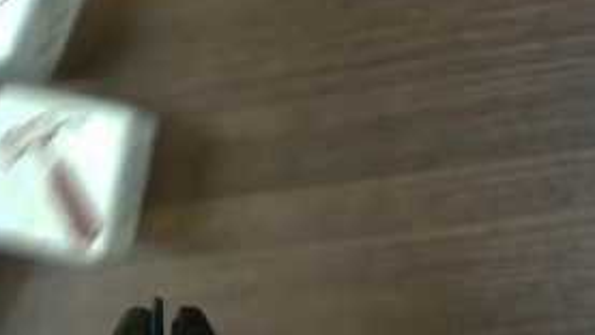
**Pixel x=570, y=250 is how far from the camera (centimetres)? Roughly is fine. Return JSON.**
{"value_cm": 17}

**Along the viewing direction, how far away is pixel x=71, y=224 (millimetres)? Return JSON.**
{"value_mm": 134}

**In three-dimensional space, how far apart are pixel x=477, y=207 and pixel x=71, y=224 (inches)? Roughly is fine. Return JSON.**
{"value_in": 4}

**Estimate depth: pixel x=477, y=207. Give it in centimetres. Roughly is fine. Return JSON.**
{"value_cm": 17}

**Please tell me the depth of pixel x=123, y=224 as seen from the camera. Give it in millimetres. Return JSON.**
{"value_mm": 147}

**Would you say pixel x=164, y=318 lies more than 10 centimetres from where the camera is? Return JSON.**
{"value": true}

